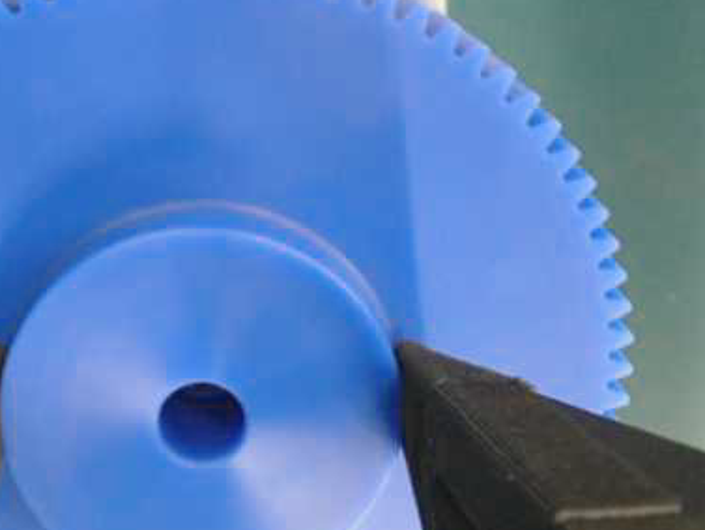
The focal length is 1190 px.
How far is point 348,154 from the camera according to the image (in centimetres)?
16.5

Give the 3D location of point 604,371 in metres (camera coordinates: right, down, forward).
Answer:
(0.037, 0.016, 0.178)

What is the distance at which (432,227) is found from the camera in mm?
170

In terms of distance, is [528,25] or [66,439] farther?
[528,25]

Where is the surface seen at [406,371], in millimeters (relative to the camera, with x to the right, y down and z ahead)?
(7, 13, 151)

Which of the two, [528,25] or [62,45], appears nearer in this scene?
[62,45]

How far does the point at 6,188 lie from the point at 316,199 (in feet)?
0.141

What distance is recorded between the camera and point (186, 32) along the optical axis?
158 millimetres

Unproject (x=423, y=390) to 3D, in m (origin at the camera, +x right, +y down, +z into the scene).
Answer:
(0.008, 0.015, 0.143)

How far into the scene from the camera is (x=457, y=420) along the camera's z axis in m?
0.129

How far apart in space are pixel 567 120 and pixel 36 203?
0.427 ft

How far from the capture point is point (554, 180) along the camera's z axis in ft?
0.557

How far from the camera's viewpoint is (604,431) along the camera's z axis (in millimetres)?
120

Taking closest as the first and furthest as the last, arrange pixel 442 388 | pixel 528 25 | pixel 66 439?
pixel 442 388
pixel 66 439
pixel 528 25

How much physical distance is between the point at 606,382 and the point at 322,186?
0.051 m

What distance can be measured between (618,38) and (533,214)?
3.63 inches

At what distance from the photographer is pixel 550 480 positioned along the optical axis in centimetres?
10.6

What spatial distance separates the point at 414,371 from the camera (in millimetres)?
147

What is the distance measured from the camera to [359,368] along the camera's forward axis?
15.7 centimetres

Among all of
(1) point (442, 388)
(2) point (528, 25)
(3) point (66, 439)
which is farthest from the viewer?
(2) point (528, 25)
